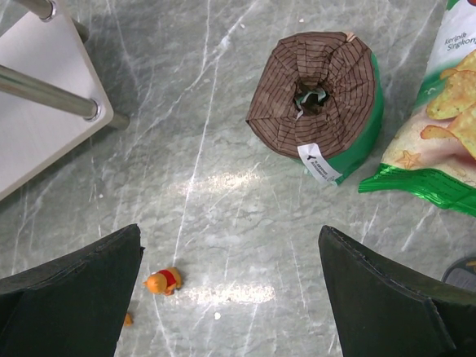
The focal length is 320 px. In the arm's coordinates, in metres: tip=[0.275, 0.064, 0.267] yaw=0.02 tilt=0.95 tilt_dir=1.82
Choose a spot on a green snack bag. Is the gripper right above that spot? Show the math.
Green snack bag: at (455, 107)
Where the gripper would land: (302, 216)
Error right in the picture ≈ 0.143 m
Error up in the picture ≈ 0.097 m
Picture right, in the arm's axes = (cos(yaw), sin(yaw)) = (cos(0.02), sin(0.02)) = (1.000, 0.020)
Picture up, in the arm's axes = (-sin(yaw), cos(yaw)) = (-0.020, 1.000)
Move = error right × picture right + error up × picture up = 0.143 × (1.000, 0.020) + 0.097 × (-0.020, 1.000) = (0.141, 0.100) m
Goal = tip + move = (0.275, 0.064) + (0.141, 0.100) = (0.416, 0.164) m
Length of the move = √(0.141² + 0.100²) = 0.173 m
Lined up (within 0.02 m)? 0.173 ≥ 0.02, so no
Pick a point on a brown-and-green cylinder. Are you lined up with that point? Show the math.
Brown-and-green cylinder: at (316, 93)
Where the gripper would land: (302, 216)
Error right in the picture ≈ 0.027 m
Error up in the picture ≈ 0.119 m
Picture right, in the arm's axes = (cos(yaw), sin(yaw)) = (cos(0.02), sin(0.02)) = (1.000, 0.020)
Picture up, in the arm's axes = (-sin(yaw), cos(yaw)) = (-0.020, 1.000)
Move = error right × picture right + error up × picture up = 0.027 × (1.000, 0.020) + 0.119 × (-0.020, 1.000) = (0.025, 0.120) m
Goal = tip + move = (0.275, 0.064) + (0.025, 0.120) = (0.300, 0.184) m
Length of the move = √(0.025² + 0.120²) = 0.123 m
Lined up (within 0.02 m)? 0.123 ≥ 0.02, so no
